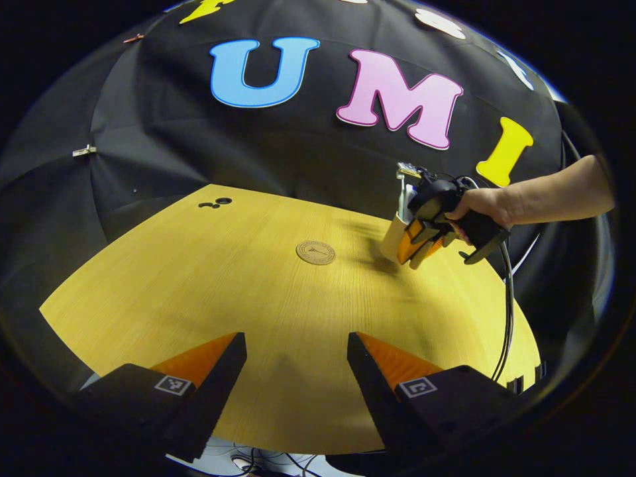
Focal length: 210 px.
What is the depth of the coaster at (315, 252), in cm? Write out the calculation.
True size: about 9.1 cm
Opposite edges: (296, 253), (335, 253)
Size in pixels = 335 - 296 = 39 px
Distance = focal length * true size / size in pixels = 210 * 9.1 / 39 = 49.0 cm
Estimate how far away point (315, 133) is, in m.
0.532
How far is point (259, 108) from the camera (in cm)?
48.4
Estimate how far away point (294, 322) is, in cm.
29.7
